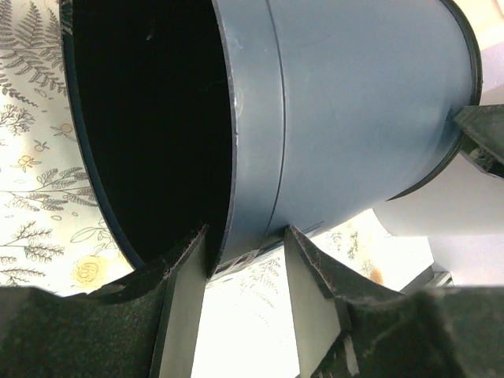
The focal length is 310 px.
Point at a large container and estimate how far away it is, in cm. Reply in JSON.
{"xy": [250, 118], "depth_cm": 10.2}
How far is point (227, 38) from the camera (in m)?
0.094
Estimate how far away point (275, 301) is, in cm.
35.7
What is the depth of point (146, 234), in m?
0.214
